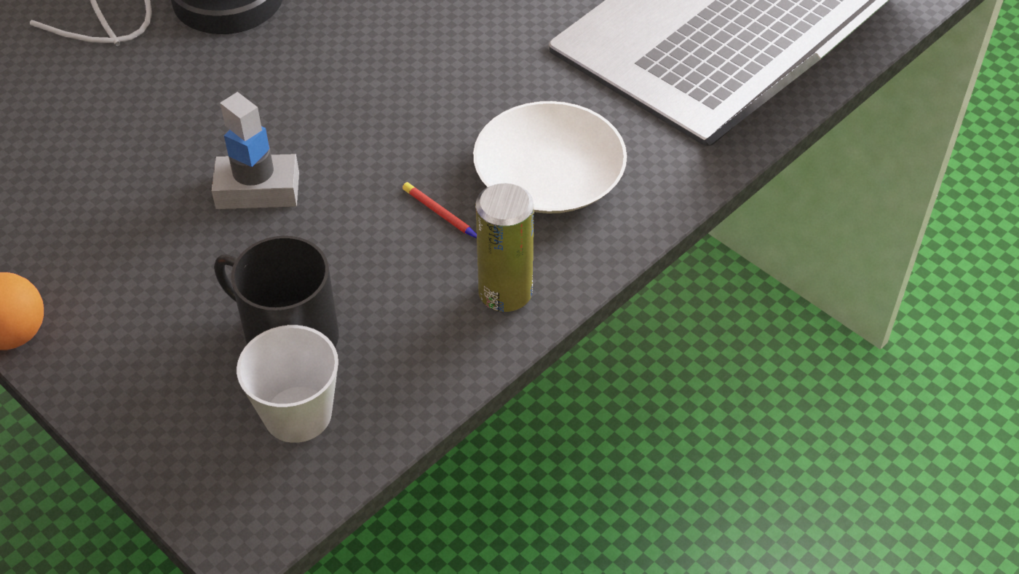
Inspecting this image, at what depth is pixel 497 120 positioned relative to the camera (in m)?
1.498

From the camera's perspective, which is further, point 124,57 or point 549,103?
point 124,57

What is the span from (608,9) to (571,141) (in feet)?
0.720

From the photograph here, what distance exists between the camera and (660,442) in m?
2.154

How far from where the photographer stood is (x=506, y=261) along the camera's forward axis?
1.311 meters

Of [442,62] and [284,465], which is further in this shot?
[442,62]

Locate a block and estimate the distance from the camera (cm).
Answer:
(241, 116), 137.6 cm

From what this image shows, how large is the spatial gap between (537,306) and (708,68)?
38.2 cm

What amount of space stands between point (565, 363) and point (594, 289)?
864 millimetres

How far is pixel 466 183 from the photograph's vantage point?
1486 mm

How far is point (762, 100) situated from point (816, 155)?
0.730 metres

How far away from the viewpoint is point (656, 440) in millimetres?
2157

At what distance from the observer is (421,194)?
1.463 meters

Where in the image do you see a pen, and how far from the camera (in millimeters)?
(439, 210), 1450 millimeters

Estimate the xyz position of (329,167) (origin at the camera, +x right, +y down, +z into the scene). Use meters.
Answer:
(-0.191, -0.126, 1.500)

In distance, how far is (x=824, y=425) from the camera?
2174mm

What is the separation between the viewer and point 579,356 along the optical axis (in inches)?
88.89

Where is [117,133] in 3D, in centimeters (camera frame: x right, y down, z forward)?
(-42.6, -16.6, 153.4)
